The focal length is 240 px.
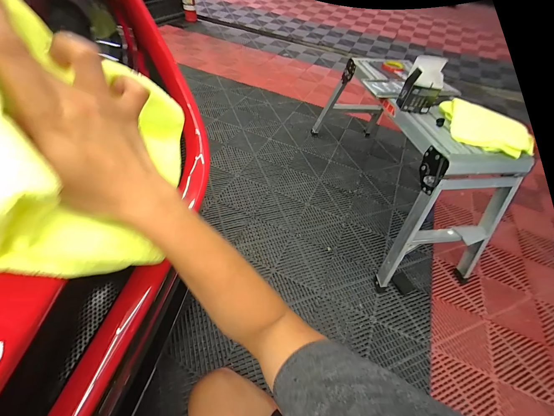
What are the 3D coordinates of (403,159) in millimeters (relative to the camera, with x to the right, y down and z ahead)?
(791, -305, 1520)

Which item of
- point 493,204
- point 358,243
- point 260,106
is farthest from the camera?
point 260,106

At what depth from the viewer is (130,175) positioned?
0.650 feet

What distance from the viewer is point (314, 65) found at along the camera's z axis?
7.889 ft

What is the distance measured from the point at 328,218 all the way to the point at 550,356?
1014mm

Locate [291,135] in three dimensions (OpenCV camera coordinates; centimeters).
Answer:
(9.3, -46.4, 156.1)

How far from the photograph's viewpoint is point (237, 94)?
1870 mm

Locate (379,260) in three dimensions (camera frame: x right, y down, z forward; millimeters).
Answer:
(428, 219, 1014)

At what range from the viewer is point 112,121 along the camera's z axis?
194 mm

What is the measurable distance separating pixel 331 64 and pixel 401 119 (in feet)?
6.365

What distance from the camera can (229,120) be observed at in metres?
1.623

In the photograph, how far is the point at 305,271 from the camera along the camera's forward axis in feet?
3.109

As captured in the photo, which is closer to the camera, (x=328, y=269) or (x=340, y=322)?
(x=340, y=322)

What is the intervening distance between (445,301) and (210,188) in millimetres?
1115

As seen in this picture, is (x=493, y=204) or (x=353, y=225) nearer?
(x=493, y=204)

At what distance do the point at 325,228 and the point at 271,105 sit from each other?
113.8 centimetres

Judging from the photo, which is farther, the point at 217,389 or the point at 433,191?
the point at 433,191

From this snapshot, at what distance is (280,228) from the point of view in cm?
108.2

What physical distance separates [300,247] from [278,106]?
120.3 centimetres

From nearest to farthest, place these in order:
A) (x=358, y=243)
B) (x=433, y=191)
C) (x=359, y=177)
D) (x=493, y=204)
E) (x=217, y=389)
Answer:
(x=217, y=389) < (x=433, y=191) < (x=493, y=204) < (x=358, y=243) < (x=359, y=177)

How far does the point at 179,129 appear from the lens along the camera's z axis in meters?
0.284

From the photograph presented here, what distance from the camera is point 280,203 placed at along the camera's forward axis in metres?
1.173

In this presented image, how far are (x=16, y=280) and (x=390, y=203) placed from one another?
1297 mm
